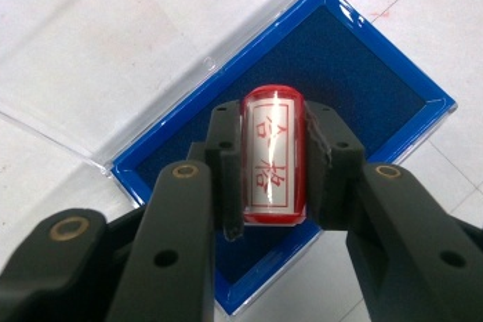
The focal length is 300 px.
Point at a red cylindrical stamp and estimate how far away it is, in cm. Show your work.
Location: (272, 105)
Endpoints: (272, 86), (274, 224)
Span in pixels = sqrt((274 - 272)**2 + (224 - 86)**2) = 138 px
Real span ~ 4.8 cm
Depth = focal length * real span / span in pixels = 300 * 4.8 / 138 = 10.4 cm
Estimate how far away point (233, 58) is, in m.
0.14
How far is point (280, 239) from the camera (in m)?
0.13
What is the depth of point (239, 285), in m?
0.12
